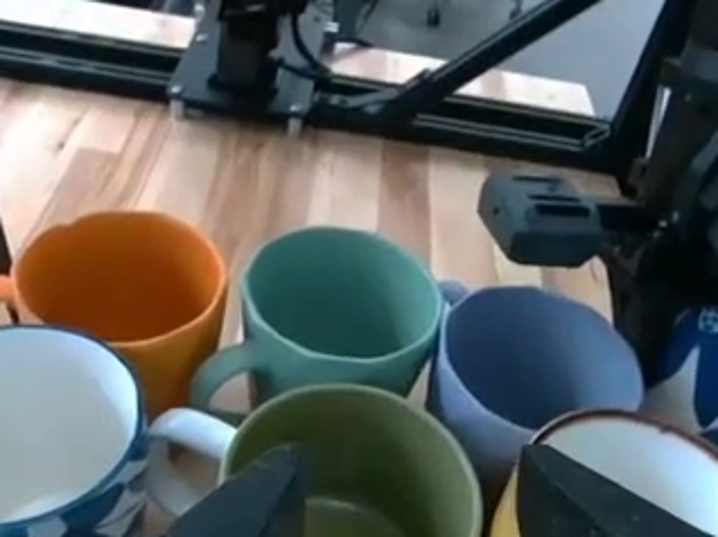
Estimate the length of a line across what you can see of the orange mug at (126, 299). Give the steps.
True size ≈ 9.2 cm
Endpoints: (22, 253), (218, 340)
Size in pixels = √((218 - 22)² + (340 - 253)²) = 214 px
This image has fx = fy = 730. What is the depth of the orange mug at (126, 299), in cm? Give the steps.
Depth = focal length × true size / size in pixels = 730 × 9.2 / 214 = 31.4 cm
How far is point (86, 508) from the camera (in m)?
0.227
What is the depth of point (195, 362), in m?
0.313
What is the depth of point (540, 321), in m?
0.349
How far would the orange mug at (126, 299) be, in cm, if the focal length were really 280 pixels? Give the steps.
Depth = focal length × true size / size in pixels = 280 × 9.2 / 214 = 12.0 cm
